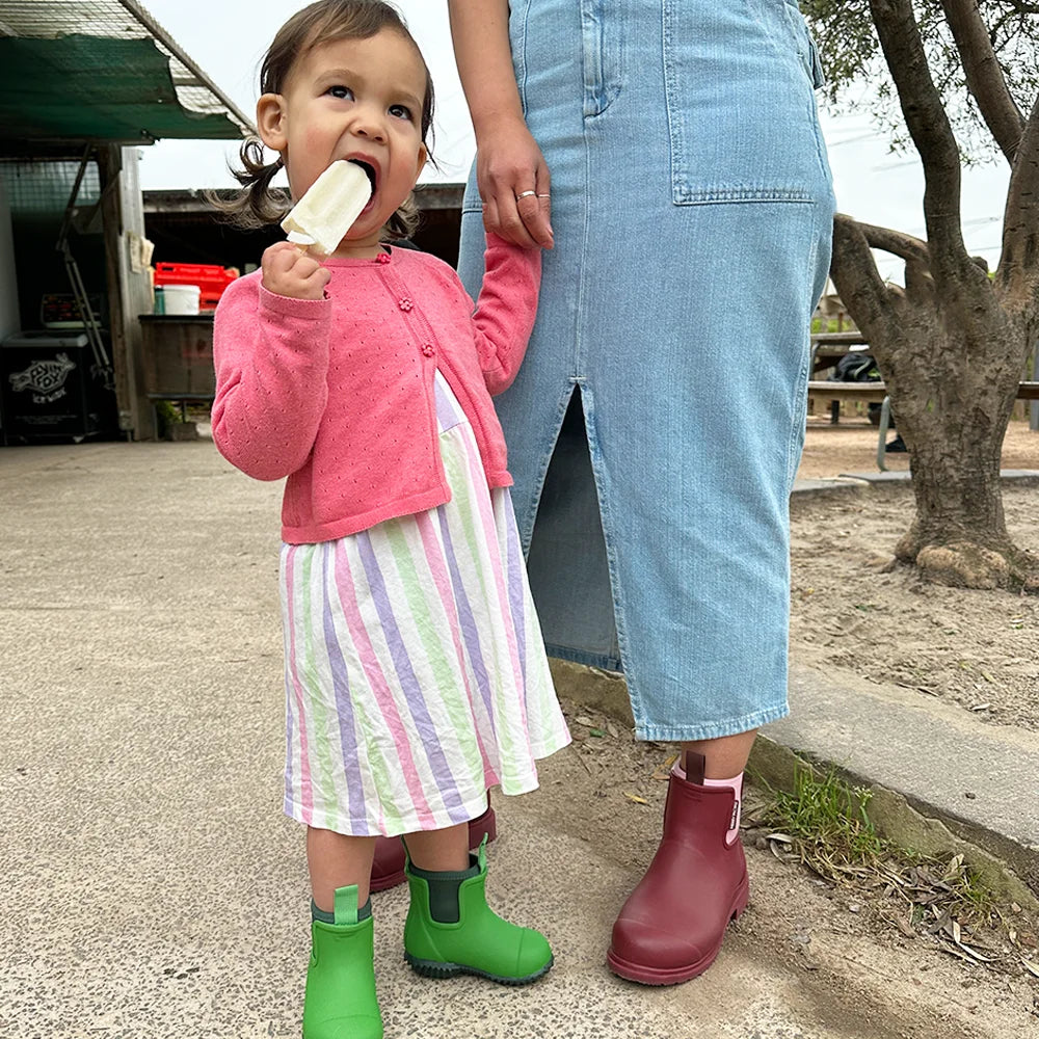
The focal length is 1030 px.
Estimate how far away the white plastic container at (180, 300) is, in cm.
886.7
